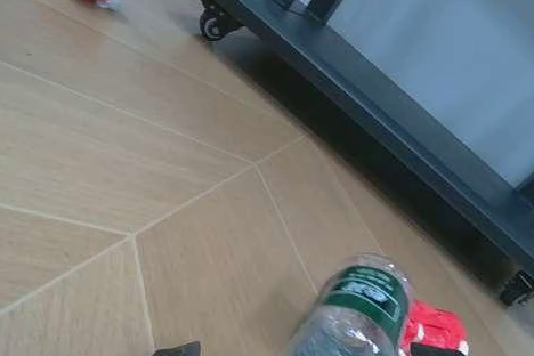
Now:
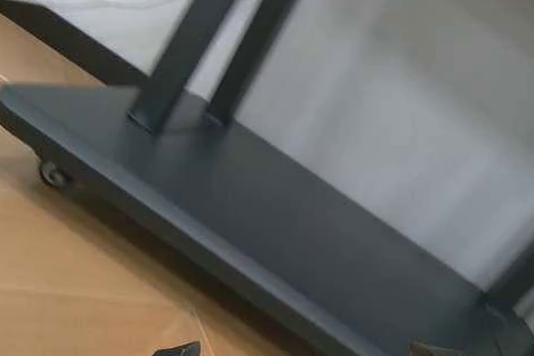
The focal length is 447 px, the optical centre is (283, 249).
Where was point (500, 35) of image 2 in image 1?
out of view
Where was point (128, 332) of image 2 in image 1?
[275, 131]
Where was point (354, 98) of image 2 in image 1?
[432, 13]
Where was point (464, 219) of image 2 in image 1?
[511, 129]
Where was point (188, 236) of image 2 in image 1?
[321, 71]
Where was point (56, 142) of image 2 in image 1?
out of view
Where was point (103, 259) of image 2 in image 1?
[249, 90]
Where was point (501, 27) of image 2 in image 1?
out of view
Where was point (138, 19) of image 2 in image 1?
out of view
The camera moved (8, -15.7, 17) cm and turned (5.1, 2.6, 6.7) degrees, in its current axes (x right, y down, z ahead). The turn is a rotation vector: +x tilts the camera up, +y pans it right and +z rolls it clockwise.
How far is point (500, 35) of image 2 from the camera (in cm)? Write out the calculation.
Same point in image 1: out of view, so can't triangulate
Estimated depth: about 65.5 cm
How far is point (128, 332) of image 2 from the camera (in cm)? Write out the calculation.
Same point in image 1: (275, 131)
Lens distortion: small
Corrected for the turn = (275, 131) rotated by (-5.1, -2.6, -6.7) degrees = (244, 175)
Parallax in y = 175 - 332 = -157 px
Pixels from centre = 175 - 249 = -74 px
Depth = (focal length * move down - pixels from centre * move ahead) / parallax = (447 * (-15.7) - (-74) * 17) / (-157) = (-7017.9 - (-1258)) / (-157) = -5759.9 / (-157) = 36.7 cm
